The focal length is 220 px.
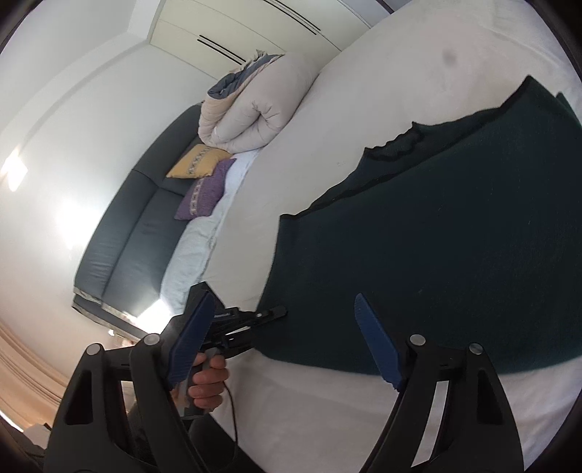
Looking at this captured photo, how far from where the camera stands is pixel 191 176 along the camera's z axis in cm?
141.6

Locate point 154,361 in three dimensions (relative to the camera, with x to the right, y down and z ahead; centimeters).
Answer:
(-4.8, 4.7, 6.2)

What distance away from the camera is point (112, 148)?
5.440 ft

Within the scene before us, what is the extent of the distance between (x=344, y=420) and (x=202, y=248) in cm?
105.4

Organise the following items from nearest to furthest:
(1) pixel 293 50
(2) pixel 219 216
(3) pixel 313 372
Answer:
1. (3) pixel 313 372
2. (2) pixel 219 216
3. (1) pixel 293 50

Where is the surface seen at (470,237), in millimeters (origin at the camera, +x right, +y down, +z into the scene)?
(170, 3, 155)

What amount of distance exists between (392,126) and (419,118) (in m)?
0.065

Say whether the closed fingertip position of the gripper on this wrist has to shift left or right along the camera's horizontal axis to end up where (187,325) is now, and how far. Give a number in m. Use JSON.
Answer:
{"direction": "left", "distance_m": 0.043}

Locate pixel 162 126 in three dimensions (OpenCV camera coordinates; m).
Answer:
(-1.331, -1.159, 1.959)

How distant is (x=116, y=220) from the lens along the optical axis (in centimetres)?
137.8

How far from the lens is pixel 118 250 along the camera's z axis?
133.6 cm

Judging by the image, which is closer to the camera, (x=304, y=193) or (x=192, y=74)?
(x=304, y=193)

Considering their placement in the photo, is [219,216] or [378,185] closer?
[378,185]

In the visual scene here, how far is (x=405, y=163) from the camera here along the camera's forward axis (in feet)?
0.936

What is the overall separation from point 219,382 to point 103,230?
1690 millimetres

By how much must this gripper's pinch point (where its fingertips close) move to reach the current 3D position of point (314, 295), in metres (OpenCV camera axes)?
(0.039, 0.050, 0.179)

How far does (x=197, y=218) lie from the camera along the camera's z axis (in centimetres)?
130.3

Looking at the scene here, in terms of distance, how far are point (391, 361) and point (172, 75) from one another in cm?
308.5

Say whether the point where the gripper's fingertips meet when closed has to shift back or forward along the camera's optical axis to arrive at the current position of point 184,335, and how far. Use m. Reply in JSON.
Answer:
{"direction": "back", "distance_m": 0.051}

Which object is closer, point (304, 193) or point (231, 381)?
point (231, 381)

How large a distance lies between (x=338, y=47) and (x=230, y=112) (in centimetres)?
153.6

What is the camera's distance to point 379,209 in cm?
27.7

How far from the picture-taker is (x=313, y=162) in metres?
0.582

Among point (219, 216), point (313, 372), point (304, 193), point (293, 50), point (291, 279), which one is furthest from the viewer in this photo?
point (293, 50)

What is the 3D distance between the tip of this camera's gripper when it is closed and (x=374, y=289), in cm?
14.5

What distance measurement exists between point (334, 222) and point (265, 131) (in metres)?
0.990

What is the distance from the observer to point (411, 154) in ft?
0.913
